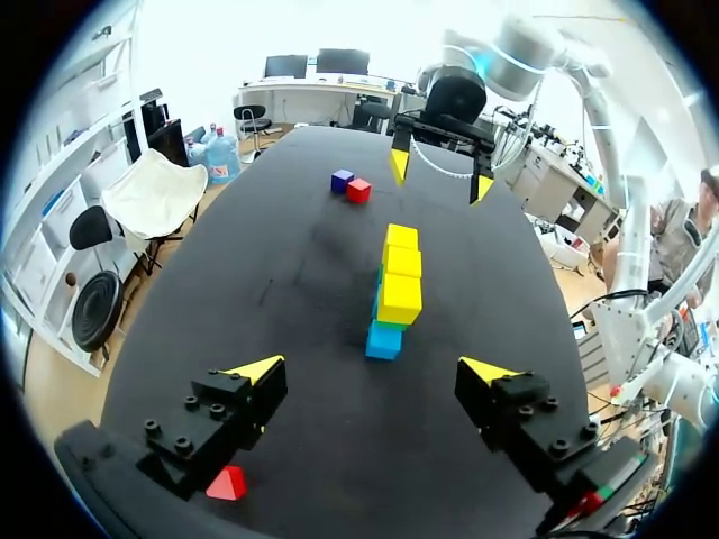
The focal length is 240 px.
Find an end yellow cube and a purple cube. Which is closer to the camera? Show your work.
End yellow cube: pixel (400, 236), depth ≈ 23.0 cm
Purple cube: pixel (343, 176), depth ≈ 39.5 cm
Compare the depths: 23.0 < 39.5
Answer: end yellow cube
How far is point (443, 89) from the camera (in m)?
0.200
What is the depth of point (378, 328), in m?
0.227
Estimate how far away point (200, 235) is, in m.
0.304
